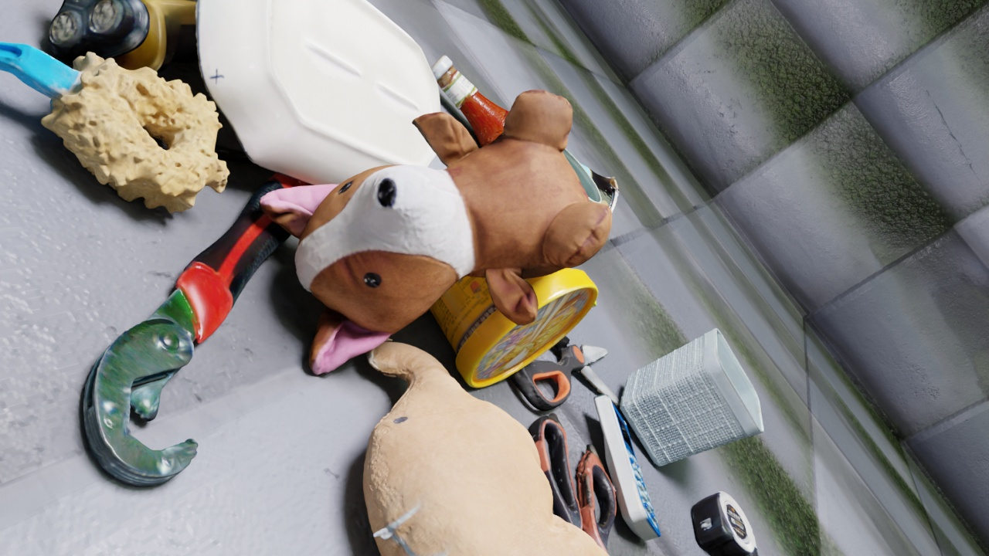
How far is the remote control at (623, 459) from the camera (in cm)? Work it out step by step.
Opposite edges: (601, 395), (646, 540)
Actual span across the line of sight ≈ 13.1 cm
Span in pixels = √((646 − 601)² + (540 − 395)²) = 152 px
Focal length ≈ 710 px
Distance from the camera = focal length × actual span / span in pixels = 710 × 13.1 / 152 = 61.2 cm
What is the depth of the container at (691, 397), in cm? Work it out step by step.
Opposite edges: (635, 435), (747, 375)
Actual span across the line of sight ≈ 12.7 cm
Span in pixels = √((747 − 635)² + (435 − 375)²) = 127 px
Distance from the camera = focal length × actual span / span in pixels = 710 × 12.7 / 127 = 71.0 cm
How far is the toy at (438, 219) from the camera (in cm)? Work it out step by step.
Opposite edges: (311, 292), (611, 201)
Actual span across the line of sight ≈ 19.0 cm
Span in pixels = √((611 − 311)² + (292 − 201)²) = 313 px
Distance from the camera = focal length × actual span / span in pixels = 710 × 19.0 / 313 = 43.1 cm
